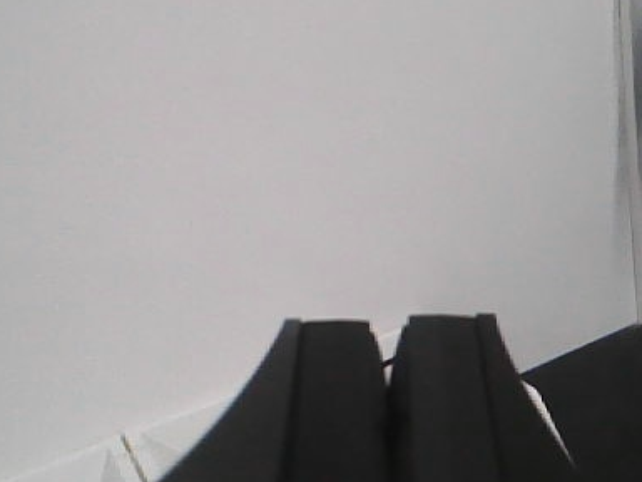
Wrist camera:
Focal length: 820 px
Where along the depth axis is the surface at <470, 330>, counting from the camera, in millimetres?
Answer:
109mm
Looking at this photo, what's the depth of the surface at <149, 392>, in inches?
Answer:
30.1in
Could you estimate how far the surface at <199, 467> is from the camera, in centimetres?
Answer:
8.4cm
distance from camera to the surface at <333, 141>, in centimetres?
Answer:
78.3cm
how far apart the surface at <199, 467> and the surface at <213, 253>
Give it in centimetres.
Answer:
67.9cm
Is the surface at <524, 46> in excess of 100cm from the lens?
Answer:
no
